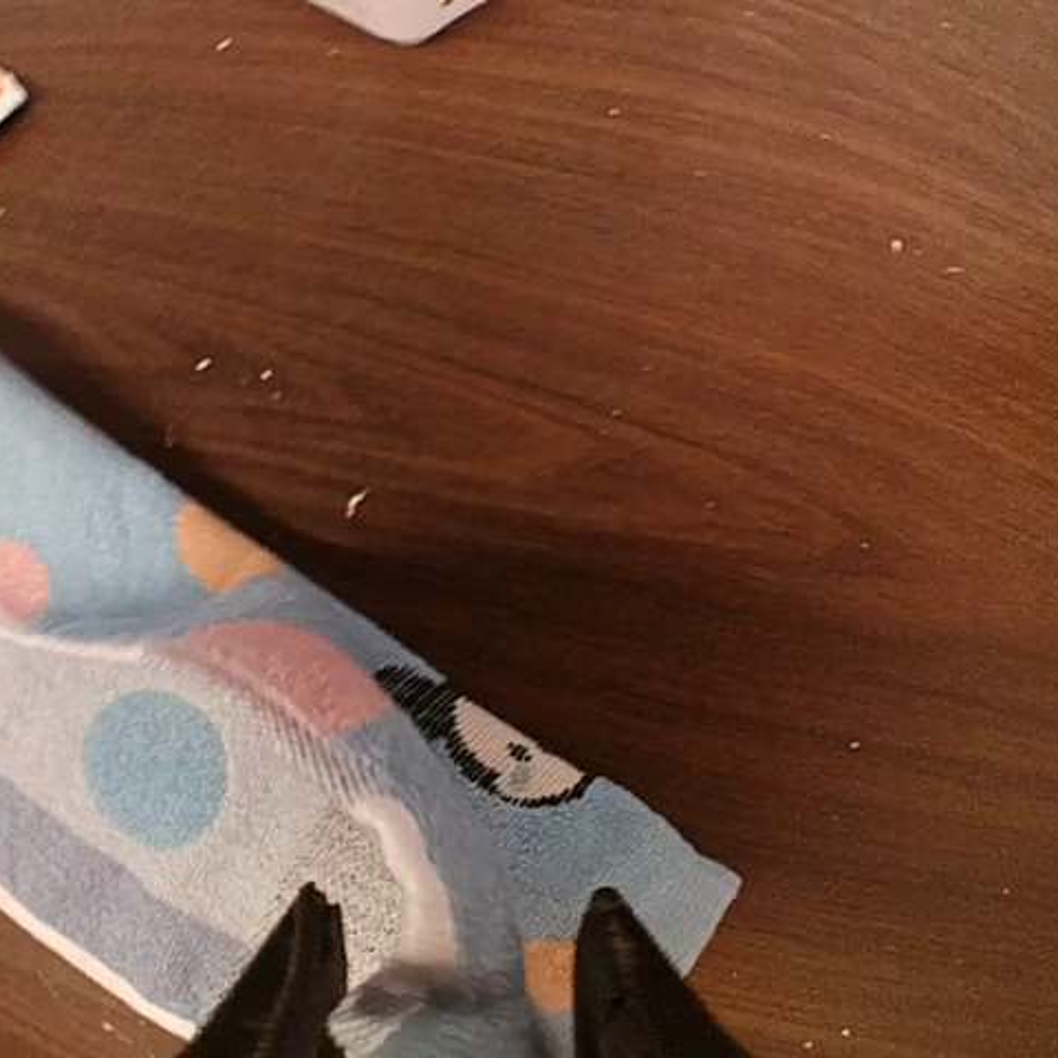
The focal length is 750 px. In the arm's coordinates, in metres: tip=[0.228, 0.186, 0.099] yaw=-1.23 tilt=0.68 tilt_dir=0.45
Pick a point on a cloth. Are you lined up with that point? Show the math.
Cloth: pixel (131, 726)
Where the gripper would land if lowered vertically: (485, 851)
Offset right in the picture ≈ -0.097 m
Offset up in the picture ≈ 0.026 m
Picture right, in the arm's axes = (cos(yaw), sin(yaw)) = (cos(-1.23), sin(-1.23)) = (0.334, -0.942)
Picture up, in the arm's axes = (-sin(yaw), cos(yaw)) = (0.942, 0.334)
Move = offset right × picture right + offset up × picture up = -0.097 × (0.334, -0.942) + 0.026 × (0.942, 0.334) = (-0.008, 0.100) m
Target = tip + move = (0.228, 0.186) + (-0.008, 0.100) = (0.220, 0.286) m
Distance to move = √((-0.008)² + 0.100²) = 0.100 m
Lined up (within 0.02 m)? 0.100 ≥ 0.02, so no
